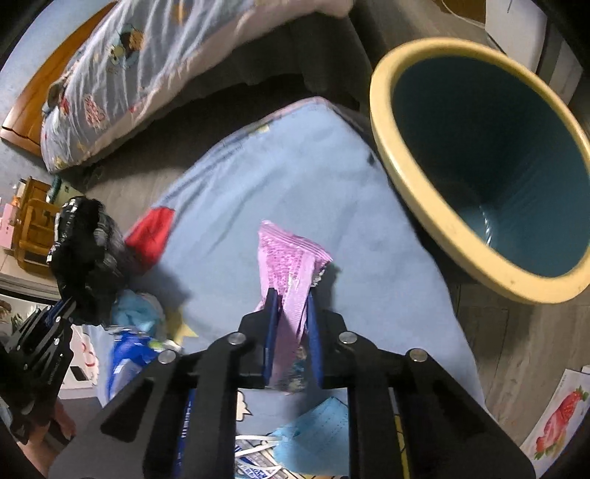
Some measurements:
Q: Tell me how far into the scene the blanket located at (295, 177) sits, measured from the camera. Measure in metres. Just the number.
A: 0.167
Q: Find the real distance, not the image one, between the blanket located at (295, 177) and the mask located at (313, 431). Measure in metres. Just the number.
A: 0.173
Q: 0.2 m: is the wrapper located at (291, 265) farther than that from the camera? Yes or no?
A: No.
